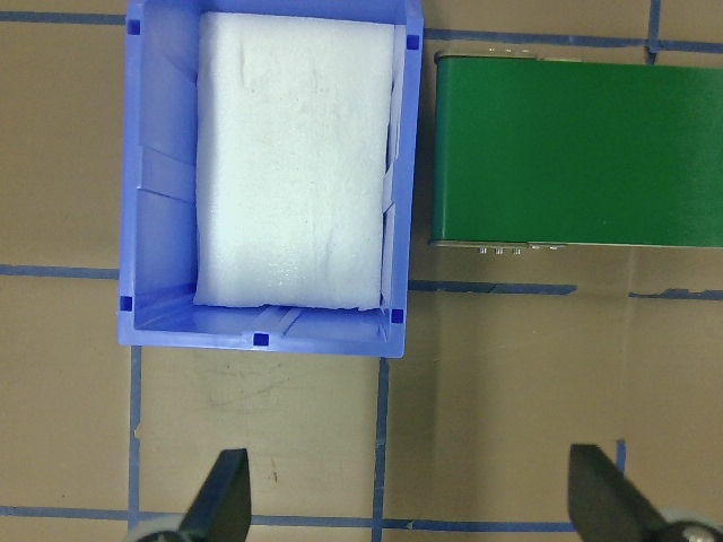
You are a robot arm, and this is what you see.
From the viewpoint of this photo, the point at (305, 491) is 21 in away.
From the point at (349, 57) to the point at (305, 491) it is 17 in.
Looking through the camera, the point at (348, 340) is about 15 in away.
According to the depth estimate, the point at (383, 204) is 19 in from the camera.
